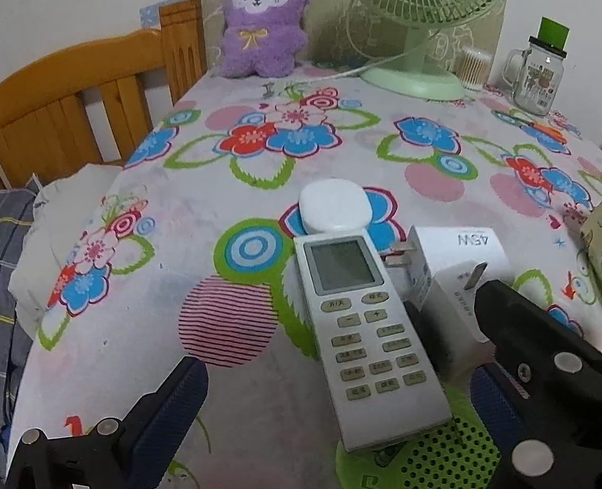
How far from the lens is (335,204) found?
0.204 m

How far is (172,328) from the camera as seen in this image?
0.533ft

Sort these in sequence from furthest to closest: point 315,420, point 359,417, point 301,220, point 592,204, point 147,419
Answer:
point 592,204 > point 301,220 > point 315,420 > point 359,417 > point 147,419

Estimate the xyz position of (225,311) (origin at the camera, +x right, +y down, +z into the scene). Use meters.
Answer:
(-0.042, 0.036, 0.169)

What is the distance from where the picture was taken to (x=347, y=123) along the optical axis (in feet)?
1.063

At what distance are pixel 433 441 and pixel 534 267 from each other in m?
0.151

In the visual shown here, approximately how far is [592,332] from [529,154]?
24.8 centimetres

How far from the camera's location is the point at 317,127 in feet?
1.036

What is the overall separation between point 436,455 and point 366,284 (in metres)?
0.089

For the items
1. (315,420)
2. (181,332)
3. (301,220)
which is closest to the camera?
(315,420)

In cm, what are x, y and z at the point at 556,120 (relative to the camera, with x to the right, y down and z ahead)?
(46.2, -24.6, 41.9)

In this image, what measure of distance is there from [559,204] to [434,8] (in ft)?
0.877

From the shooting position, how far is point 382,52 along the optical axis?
50.2 cm

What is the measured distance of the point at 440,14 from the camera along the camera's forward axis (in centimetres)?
28.7

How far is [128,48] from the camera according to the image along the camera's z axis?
17.43 inches

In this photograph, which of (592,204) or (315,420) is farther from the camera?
(592,204)

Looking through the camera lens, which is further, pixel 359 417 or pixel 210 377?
pixel 210 377

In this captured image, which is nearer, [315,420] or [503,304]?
[503,304]

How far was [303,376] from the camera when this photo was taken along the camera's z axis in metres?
0.144

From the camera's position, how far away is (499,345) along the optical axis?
6.8cm

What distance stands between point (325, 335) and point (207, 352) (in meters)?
0.065

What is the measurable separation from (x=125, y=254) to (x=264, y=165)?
0.135 m

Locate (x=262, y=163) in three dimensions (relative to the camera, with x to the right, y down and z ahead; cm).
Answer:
(-3.4, -6.9, 26.8)
